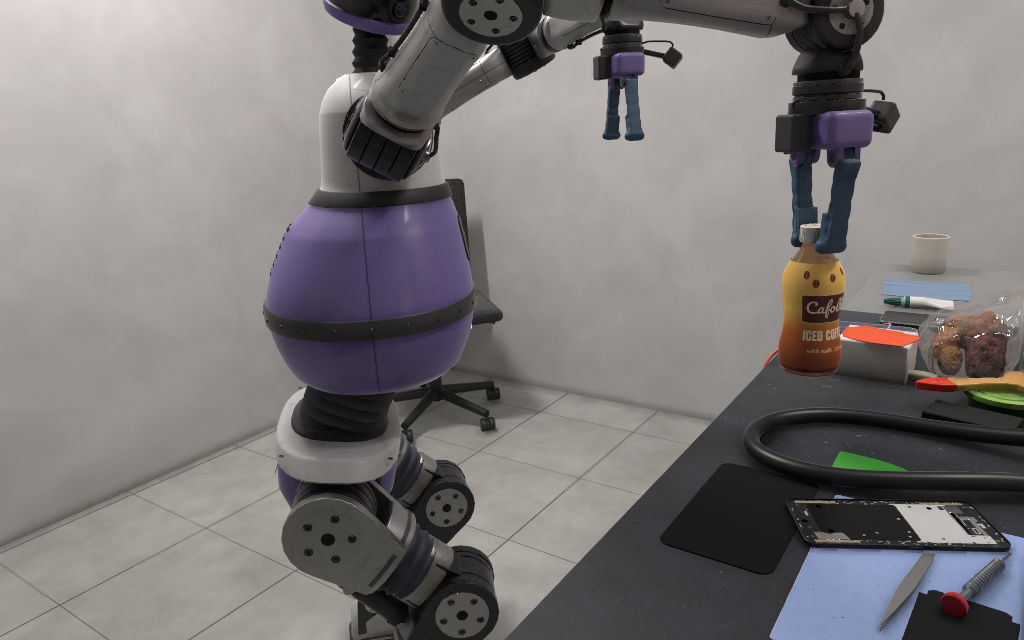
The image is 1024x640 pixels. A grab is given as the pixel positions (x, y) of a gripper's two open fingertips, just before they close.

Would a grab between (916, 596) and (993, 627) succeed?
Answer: Yes

